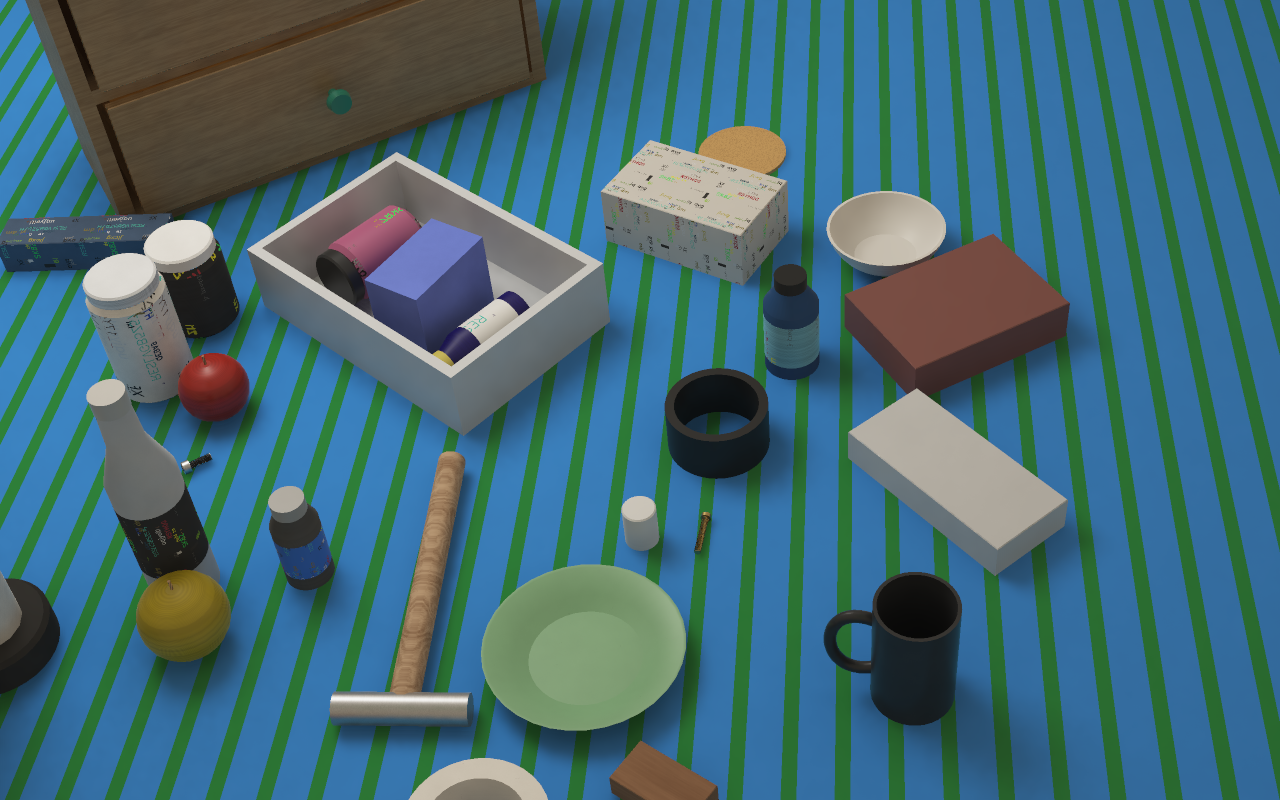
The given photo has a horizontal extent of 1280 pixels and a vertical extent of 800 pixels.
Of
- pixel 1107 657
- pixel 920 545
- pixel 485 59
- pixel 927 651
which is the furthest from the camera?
pixel 485 59

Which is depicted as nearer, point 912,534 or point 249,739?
point 249,739

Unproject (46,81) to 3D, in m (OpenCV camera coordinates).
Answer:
(-0.727, -0.390, 2.057)

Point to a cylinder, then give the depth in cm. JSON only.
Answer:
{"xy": [640, 523], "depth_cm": 141.9}

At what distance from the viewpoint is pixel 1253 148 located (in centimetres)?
177.3

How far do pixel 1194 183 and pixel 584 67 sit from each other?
0.706 meters

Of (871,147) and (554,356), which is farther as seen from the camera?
(871,147)

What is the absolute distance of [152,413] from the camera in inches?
63.70

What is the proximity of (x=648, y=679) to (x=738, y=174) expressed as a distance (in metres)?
0.590

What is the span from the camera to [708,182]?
1699 millimetres

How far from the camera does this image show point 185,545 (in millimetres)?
1398

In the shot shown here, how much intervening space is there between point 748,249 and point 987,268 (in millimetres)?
233

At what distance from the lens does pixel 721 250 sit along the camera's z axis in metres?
1.664

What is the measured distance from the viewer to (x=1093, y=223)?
1707 millimetres

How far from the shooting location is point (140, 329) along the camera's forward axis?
1559mm

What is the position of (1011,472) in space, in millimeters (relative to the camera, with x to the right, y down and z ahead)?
(316, 62, 1429)

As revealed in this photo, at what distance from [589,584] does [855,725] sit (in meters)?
0.253

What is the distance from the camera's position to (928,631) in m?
1.311
